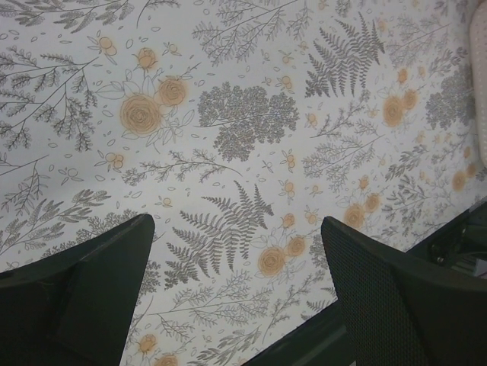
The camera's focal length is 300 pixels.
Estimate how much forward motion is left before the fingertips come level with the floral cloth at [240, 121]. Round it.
Roughly 20 cm.
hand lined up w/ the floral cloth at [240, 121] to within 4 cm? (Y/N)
N
